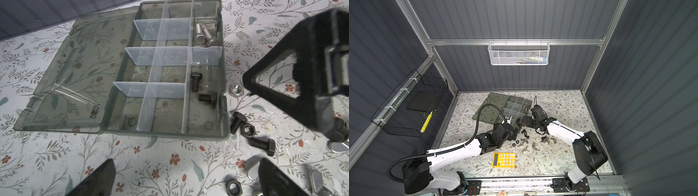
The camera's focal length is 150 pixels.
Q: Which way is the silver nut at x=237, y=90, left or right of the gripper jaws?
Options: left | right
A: right
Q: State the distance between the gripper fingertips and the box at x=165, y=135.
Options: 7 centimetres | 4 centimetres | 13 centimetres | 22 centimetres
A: 13 centimetres
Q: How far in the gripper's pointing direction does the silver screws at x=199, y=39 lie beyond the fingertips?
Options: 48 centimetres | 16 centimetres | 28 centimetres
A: 28 centimetres
